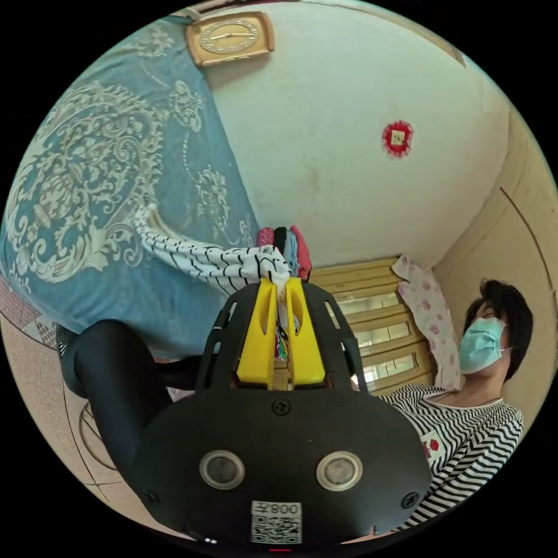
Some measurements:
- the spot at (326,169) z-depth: 105.7 centimetres
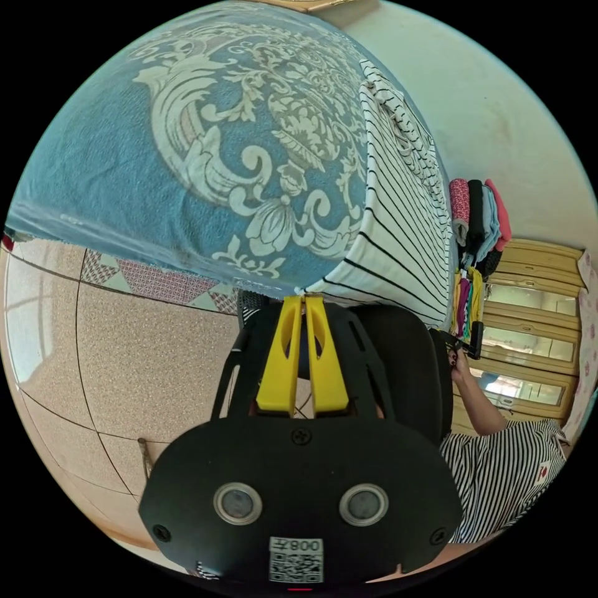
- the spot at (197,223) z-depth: 9.8 centimetres
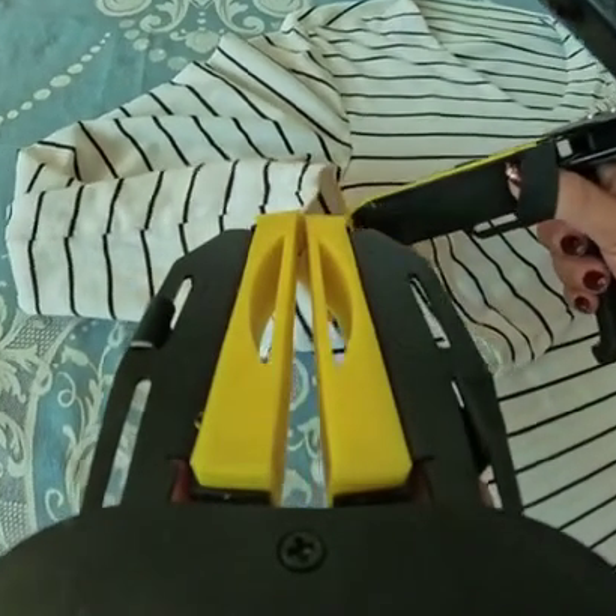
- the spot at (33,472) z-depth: 24.3 centimetres
